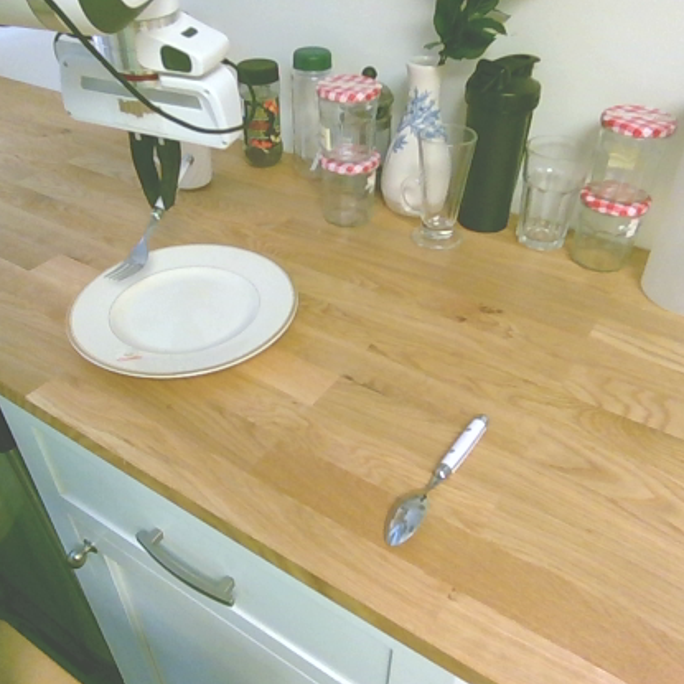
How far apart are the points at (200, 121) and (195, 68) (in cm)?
6.1
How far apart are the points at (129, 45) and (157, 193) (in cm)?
18.3
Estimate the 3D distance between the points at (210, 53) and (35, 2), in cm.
16.1
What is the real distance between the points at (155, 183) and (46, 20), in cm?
24.0
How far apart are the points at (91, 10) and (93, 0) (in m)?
0.008
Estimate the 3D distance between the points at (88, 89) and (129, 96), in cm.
5.0
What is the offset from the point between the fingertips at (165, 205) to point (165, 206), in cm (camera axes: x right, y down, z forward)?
0.3, 0.5, -1.3
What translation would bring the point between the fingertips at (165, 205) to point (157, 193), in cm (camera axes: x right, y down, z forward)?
-0.5, -1.0, -1.7
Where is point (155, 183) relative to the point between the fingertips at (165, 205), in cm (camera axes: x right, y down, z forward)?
-0.5, -1.9, -2.6
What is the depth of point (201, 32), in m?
0.64
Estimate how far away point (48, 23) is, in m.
0.53
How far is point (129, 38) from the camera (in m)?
0.60
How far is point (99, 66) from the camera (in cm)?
66.2
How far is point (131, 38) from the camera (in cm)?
60.5
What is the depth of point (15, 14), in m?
0.53
